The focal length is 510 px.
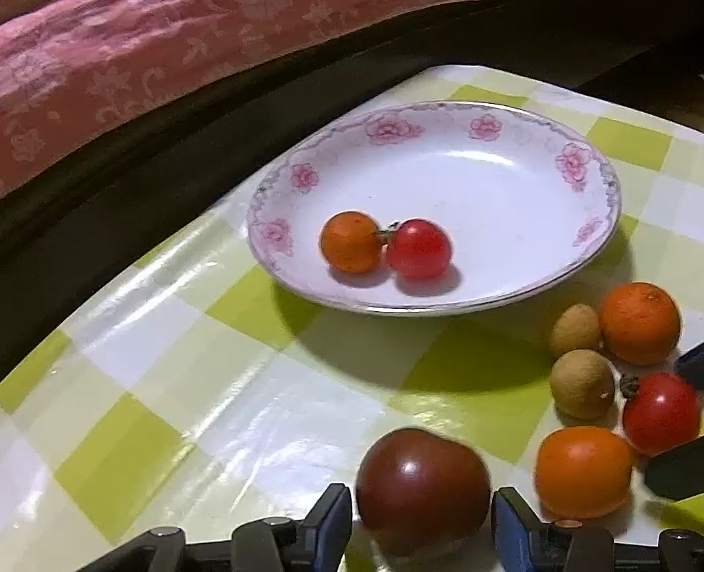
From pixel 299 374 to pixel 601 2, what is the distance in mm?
679

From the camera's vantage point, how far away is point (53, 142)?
25.7cm

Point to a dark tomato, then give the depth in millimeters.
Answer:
(423,491), 123 millimeters

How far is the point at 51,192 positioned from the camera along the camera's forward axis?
27.0cm

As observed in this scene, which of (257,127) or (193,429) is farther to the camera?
(257,127)

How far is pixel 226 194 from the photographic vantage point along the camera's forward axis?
0.33 m

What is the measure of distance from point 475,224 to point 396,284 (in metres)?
0.06

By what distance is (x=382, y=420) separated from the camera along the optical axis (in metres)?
0.19

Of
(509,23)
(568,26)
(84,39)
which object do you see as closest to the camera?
(84,39)

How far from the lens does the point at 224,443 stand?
195 mm

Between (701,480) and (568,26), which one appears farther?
(568,26)

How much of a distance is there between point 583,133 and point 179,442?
0.31m

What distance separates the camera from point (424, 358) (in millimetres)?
209

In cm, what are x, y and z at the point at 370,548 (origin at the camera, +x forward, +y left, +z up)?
(15.2, -0.4, -8.5)

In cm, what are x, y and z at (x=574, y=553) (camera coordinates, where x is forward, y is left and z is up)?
(7.8, -4.0, -4.8)

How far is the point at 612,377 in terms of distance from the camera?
16.8 centimetres

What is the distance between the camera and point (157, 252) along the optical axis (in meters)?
0.29

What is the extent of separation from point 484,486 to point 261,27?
1.050 ft
